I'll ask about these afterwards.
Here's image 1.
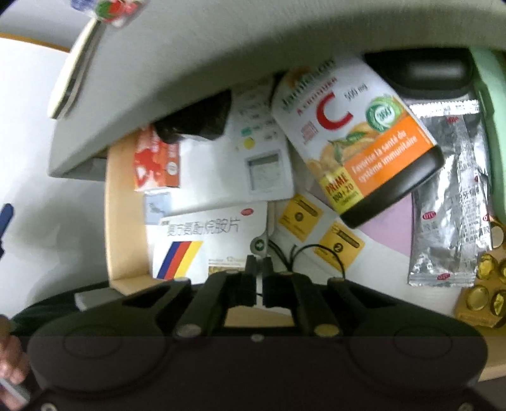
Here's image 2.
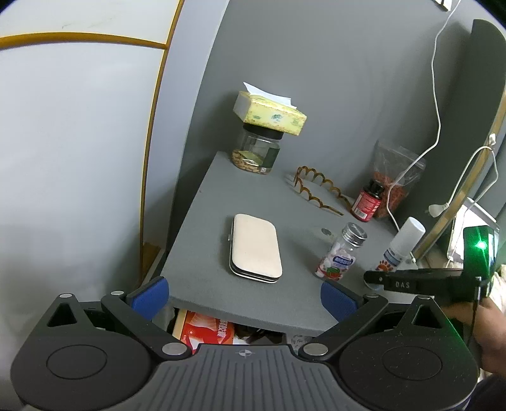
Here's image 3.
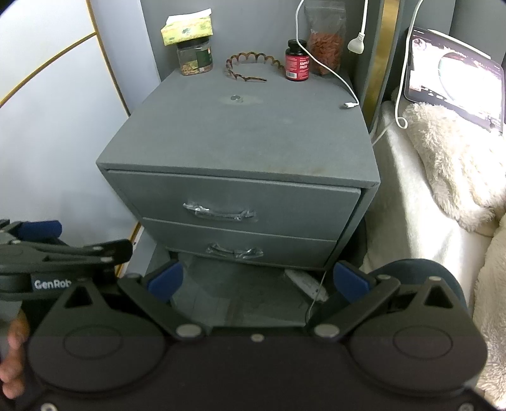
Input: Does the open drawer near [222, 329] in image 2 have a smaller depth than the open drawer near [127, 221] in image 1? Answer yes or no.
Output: no
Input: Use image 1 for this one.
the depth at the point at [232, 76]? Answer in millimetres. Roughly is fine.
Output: 63 mm
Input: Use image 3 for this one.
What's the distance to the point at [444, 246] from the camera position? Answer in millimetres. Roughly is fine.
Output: 246 mm
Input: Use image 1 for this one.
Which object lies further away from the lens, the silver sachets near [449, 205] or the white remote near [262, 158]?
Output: the white remote
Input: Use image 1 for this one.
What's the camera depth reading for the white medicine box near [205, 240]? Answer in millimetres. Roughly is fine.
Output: 215 mm
